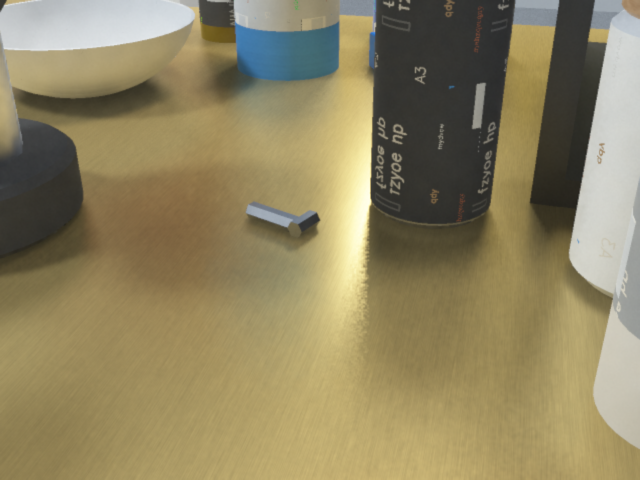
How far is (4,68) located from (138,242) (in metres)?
0.11

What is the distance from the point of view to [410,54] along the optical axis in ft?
1.16

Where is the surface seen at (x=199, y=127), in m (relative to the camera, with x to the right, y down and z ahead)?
(-0.084, -0.078, 0.527)

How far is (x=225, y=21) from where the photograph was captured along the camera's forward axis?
28.18 inches

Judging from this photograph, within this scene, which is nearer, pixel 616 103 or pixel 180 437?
pixel 180 437

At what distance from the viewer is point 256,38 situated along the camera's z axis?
61.1 cm

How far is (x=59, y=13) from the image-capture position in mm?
665

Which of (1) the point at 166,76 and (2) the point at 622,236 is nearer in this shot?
(2) the point at 622,236

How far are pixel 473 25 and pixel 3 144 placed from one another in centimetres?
23.4

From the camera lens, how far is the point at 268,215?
0.40 m

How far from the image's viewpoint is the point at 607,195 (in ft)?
1.05

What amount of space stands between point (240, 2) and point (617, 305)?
443 mm

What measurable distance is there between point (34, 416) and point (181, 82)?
0.40 meters

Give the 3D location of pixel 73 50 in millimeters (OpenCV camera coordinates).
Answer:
(-168, -129, 517)

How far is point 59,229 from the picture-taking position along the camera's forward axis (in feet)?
1.29

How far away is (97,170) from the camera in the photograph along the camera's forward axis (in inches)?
18.23

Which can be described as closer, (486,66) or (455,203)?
(486,66)
